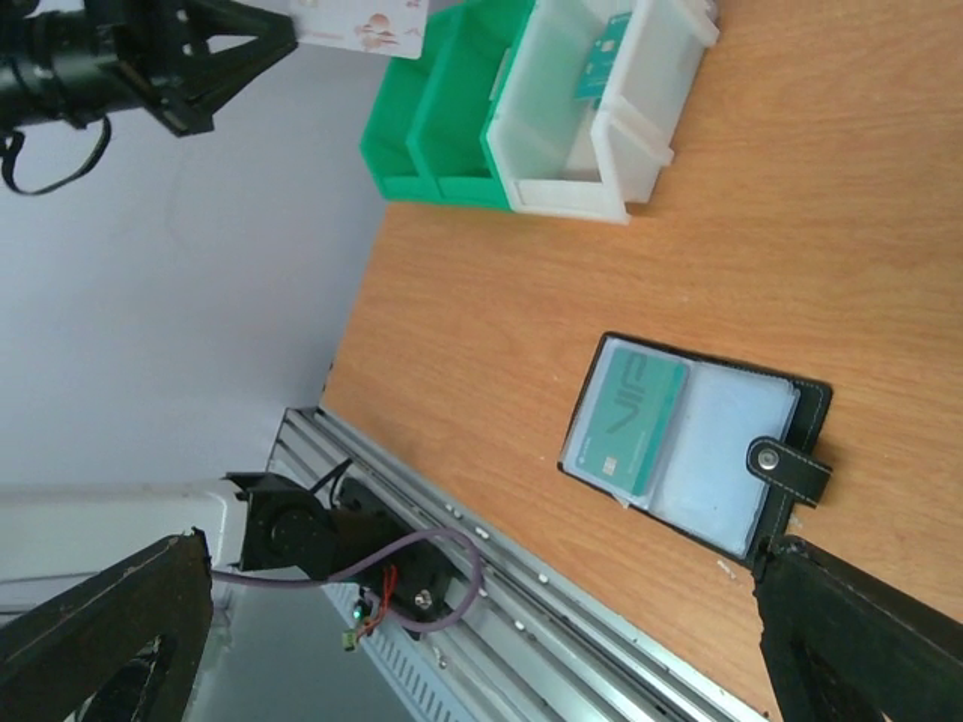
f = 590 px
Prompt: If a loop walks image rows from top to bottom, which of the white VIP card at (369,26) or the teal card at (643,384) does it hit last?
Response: the teal card

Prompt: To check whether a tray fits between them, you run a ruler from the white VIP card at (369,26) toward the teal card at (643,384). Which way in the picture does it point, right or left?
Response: right

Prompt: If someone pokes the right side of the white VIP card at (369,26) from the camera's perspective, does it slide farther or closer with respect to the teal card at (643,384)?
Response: farther

